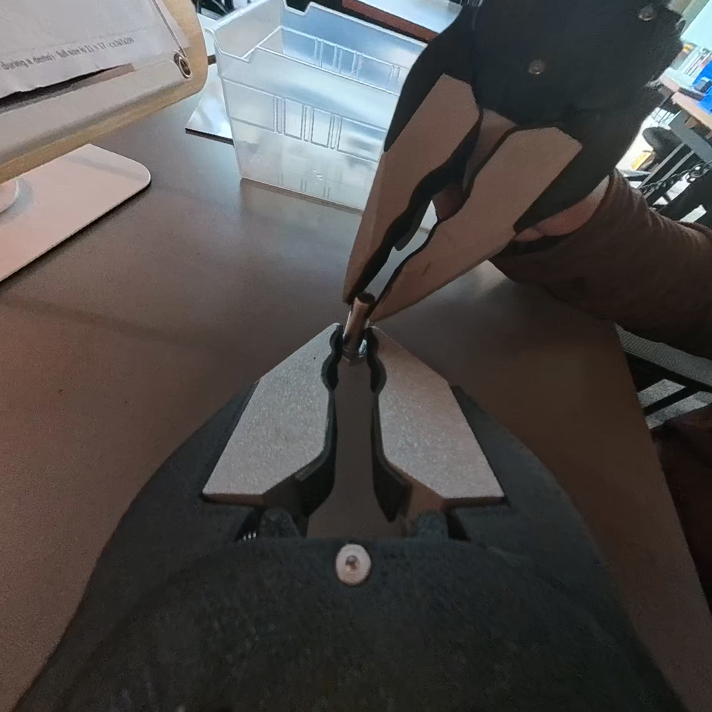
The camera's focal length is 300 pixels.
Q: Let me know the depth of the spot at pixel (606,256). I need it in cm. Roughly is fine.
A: About 24 centimetres from the camera.
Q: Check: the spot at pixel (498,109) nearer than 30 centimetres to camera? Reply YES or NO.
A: YES
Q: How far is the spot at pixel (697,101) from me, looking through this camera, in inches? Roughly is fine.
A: Maybe 73 inches.
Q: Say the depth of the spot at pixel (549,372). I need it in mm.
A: Its depth is about 247 millimetres.
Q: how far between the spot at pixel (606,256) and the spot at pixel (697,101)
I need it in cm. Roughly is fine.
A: Just about 290 centimetres.
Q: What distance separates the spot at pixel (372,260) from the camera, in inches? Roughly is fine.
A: The spot at pixel (372,260) sits about 5 inches away.
